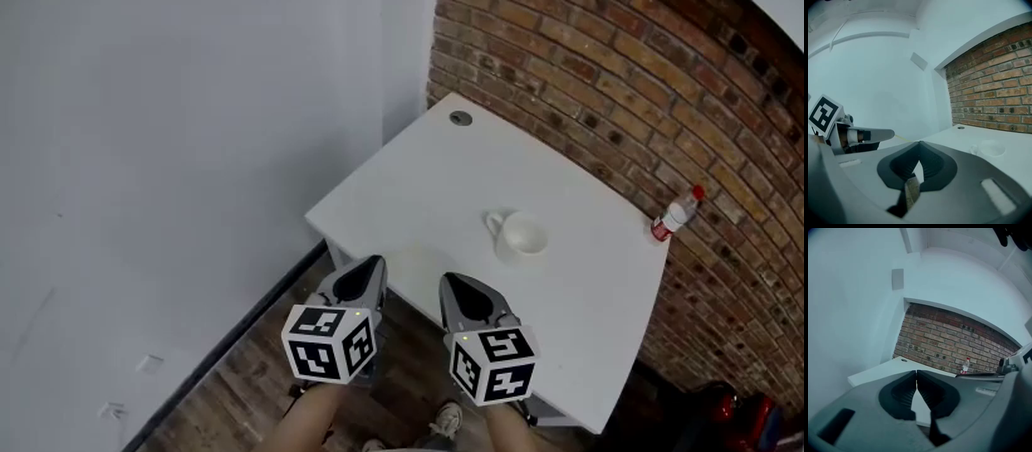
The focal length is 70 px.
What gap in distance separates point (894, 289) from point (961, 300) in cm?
73.4

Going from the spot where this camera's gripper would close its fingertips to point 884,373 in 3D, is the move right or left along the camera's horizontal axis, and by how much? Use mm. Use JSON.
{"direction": "left", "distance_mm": 205}

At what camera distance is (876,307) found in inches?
19.36

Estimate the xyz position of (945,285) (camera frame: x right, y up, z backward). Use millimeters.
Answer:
(298, 612, -597)

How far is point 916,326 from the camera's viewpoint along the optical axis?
76.8 cm

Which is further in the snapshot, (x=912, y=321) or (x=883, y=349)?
(x=912, y=321)

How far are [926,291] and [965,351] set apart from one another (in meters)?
0.80

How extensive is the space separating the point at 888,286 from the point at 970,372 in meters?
1.34

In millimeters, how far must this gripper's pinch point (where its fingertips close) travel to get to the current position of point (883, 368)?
380

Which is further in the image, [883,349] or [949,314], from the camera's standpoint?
[949,314]

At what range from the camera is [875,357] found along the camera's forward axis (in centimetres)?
57.6

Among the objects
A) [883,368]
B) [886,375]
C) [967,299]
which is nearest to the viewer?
[886,375]

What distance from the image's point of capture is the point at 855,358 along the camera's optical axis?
15.79 inches

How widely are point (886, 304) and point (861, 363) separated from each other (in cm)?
65.3

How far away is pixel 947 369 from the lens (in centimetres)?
69.7

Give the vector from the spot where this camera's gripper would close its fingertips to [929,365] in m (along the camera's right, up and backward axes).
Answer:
(0.115, -0.231, -0.609)

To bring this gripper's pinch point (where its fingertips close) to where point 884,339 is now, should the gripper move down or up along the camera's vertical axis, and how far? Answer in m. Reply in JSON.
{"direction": "up", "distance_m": 0.055}

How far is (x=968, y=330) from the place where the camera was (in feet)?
2.31

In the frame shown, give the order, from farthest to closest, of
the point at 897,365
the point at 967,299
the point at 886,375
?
the point at 967,299 > the point at 897,365 > the point at 886,375

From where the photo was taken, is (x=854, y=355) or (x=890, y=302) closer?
(x=854, y=355)

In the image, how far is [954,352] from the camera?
2.311 feet

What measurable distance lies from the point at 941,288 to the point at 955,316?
14.03 inches

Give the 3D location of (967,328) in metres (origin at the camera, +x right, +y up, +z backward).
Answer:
(0.565, 0.137, -0.708)

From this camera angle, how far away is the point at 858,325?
1.232 feet

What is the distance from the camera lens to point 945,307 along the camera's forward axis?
25.43 inches

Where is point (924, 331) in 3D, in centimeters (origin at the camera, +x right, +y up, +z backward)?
(5.3, 9.3, -75.4)

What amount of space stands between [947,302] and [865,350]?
922 mm
